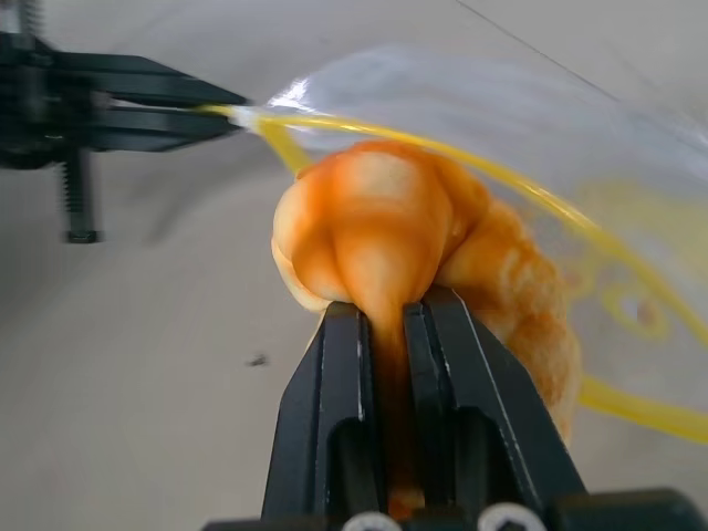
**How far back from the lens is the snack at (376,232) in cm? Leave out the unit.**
8.1

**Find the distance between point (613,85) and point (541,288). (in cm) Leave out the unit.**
13.8

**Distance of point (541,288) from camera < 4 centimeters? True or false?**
false

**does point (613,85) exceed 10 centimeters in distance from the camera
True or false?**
true

